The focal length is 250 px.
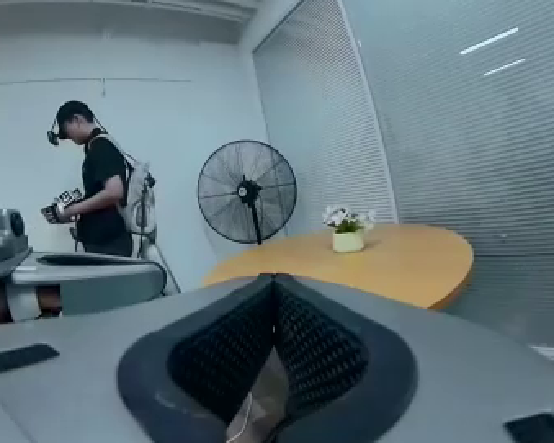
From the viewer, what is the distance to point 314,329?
92 mm

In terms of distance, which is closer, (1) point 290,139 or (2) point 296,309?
(2) point 296,309

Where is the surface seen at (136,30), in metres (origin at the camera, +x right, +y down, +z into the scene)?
(-1.295, -1.634, 1.577)

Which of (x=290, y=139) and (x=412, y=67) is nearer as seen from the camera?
(x=412, y=67)

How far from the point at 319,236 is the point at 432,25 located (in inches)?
47.53

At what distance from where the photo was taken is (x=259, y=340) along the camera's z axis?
0.357 ft

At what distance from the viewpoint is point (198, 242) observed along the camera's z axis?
2.056m

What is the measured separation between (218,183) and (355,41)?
137.1cm

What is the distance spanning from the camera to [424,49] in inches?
34.44

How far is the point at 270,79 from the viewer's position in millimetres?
1851

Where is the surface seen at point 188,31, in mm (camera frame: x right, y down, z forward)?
(-876, -1780, 1826)

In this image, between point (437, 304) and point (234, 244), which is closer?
point (437, 304)

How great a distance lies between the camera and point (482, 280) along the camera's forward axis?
994 millimetres

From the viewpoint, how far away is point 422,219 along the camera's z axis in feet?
3.849

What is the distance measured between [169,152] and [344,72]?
1.474 metres

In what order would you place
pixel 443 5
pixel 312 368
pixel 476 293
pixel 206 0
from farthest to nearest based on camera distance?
1. pixel 206 0
2. pixel 476 293
3. pixel 443 5
4. pixel 312 368

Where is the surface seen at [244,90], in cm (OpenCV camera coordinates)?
(-32.3, -125.5, 214.4)

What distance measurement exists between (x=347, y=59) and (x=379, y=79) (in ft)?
0.885

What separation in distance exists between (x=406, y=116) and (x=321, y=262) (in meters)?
0.829

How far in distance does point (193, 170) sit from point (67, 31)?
1.678m

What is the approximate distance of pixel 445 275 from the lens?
0.587 m

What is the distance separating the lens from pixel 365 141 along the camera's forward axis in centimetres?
131.0

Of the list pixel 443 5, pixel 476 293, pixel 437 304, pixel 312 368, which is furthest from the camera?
pixel 476 293
